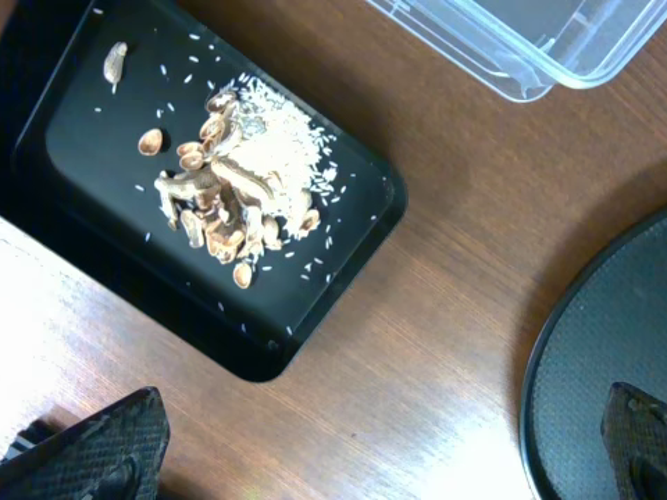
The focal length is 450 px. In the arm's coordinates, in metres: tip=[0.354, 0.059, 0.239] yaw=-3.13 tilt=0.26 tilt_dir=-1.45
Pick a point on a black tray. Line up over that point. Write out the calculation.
Black tray: at (43, 159)
Spot straight below the gripper: (397, 230)
Offset right in the image: about -0.266 m
Offset up in the image: about 0.052 m
Image right, in the arm's axes = (cos(yaw), sin(yaw)) = (cos(-3.13), sin(-3.13)) = (-1.000, -0.012)
Image up, in the arm's axes = (-sin(yaw), cos(yaw)) = (0.012, -1.000)
Move = offset right * image right + offset up * image up = -0.266 * (-1.000, -0.012) + 0.052 * (0.012, -1.000) = (0.267, -0.049) m
New position = tip + move = (0.354, 0.059) + (0.267, -0.049) = (0.621, 0.010) m
Distance to move = sqrt(0.267^2 + (-0.049)^2) = 0.271 m
Lined up before moving (within 0.02 m)? 0.271 >= 0.02, so no
